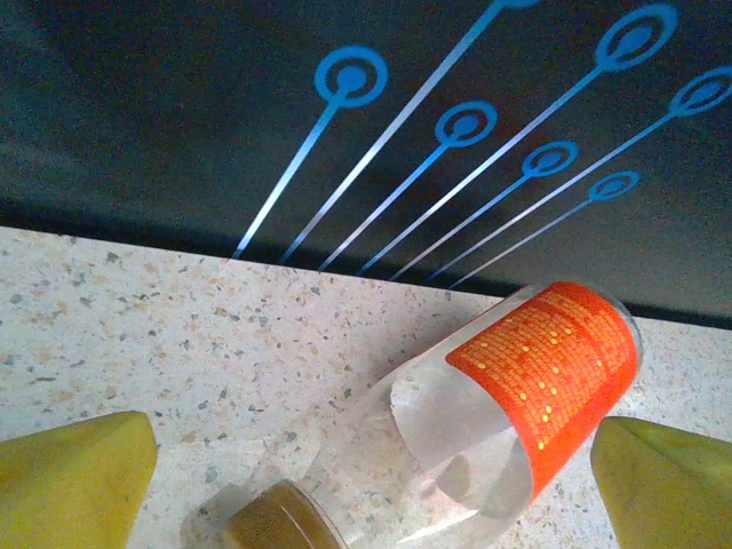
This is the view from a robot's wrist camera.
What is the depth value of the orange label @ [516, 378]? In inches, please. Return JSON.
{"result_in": 5}

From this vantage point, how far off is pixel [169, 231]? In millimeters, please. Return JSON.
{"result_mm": 151}

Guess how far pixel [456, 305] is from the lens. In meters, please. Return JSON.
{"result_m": 0.22}

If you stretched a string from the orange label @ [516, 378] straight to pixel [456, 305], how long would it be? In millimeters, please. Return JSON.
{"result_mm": 84}

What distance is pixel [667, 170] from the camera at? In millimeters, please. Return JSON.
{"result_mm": 157}

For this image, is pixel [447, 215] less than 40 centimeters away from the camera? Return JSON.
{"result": true}

